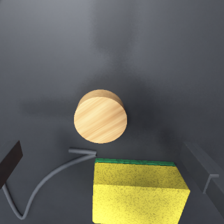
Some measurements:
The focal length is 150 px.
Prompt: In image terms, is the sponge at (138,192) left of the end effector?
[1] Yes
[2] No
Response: [2] No

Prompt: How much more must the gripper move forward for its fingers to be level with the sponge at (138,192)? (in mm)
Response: 24 millimetres

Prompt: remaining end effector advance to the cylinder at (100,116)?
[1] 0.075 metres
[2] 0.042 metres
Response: [2] 0.042 metres

